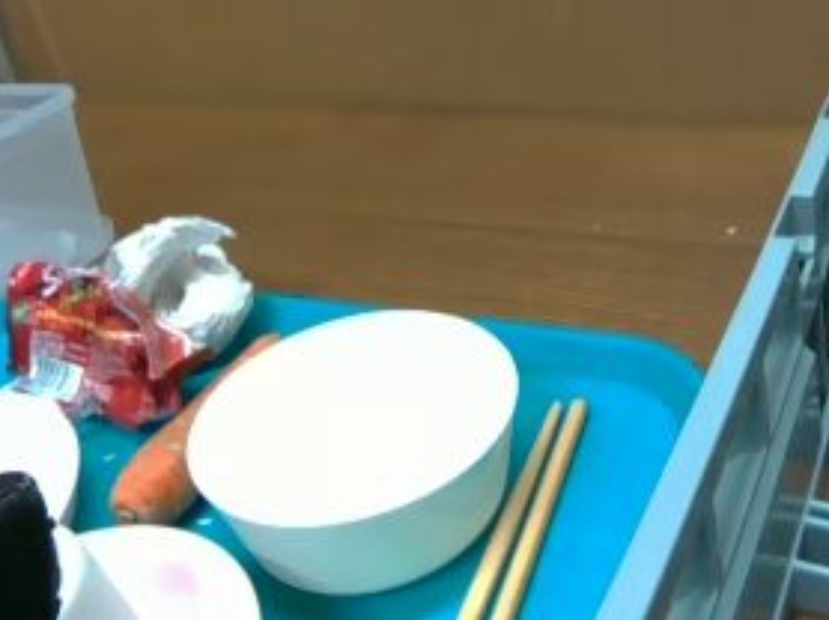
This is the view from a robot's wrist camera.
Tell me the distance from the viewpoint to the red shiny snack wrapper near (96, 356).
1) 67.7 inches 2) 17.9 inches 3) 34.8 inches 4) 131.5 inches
2

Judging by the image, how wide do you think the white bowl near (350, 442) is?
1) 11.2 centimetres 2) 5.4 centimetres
1

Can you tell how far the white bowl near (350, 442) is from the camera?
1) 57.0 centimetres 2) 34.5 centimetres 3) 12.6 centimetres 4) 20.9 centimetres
2

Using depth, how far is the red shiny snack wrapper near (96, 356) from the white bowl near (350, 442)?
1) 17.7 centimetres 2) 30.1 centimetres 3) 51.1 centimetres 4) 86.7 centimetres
1

